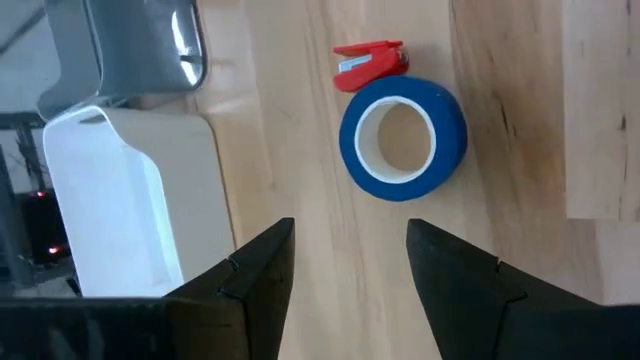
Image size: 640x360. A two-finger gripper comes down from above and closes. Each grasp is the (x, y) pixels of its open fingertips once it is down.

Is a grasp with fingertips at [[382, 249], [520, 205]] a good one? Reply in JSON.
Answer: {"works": false, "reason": "misses"}

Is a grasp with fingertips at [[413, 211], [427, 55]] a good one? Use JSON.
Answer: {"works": true}

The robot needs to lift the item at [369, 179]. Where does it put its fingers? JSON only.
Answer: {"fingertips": [[390, 59], [421, 211]]}

